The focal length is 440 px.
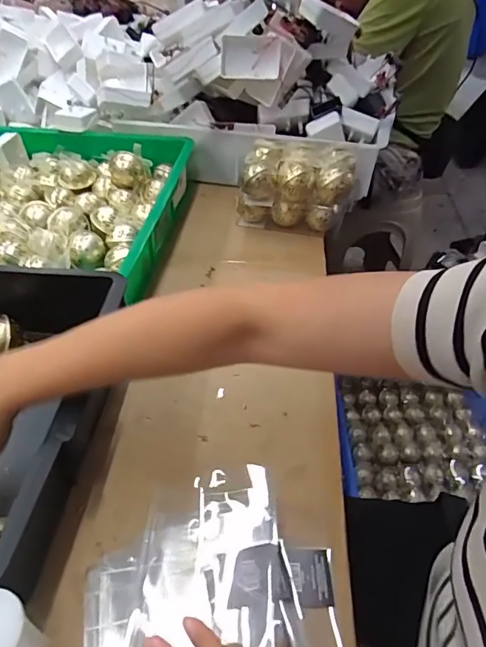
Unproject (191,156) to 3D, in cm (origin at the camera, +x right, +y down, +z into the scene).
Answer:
(-9.5, -30.5, 82.3)

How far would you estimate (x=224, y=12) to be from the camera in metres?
0.698

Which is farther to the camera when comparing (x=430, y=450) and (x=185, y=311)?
(x=430, y=450)

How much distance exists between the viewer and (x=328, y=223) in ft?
2.355

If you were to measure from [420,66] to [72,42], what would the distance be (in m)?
0.778

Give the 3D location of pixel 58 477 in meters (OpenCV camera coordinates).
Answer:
(-0.181, 0.152, 0.417)

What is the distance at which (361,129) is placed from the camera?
2.551ft

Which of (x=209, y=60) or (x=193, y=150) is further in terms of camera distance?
(x=193, y=150)

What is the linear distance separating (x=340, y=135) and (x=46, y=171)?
1.651 feet

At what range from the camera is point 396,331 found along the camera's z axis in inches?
12.08

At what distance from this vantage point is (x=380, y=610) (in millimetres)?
557

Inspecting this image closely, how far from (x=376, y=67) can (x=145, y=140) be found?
0.459 metres

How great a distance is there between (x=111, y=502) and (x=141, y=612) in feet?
0.363

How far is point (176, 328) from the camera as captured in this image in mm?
343

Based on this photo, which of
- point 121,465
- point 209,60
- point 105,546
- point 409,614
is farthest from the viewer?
point 209,60

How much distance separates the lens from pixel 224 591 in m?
0.360

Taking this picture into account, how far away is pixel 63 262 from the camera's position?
0.629 metres

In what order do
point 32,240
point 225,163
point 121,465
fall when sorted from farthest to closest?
point 225,163
point 32,240
point 121,465

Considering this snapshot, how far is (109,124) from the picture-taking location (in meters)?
0.835

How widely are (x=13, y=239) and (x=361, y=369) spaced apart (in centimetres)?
55.6

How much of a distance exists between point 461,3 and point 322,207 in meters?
0.771

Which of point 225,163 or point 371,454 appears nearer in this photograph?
point 225,163

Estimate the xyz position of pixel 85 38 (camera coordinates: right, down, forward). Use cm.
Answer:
(-32.2, -57.7, 91.8)
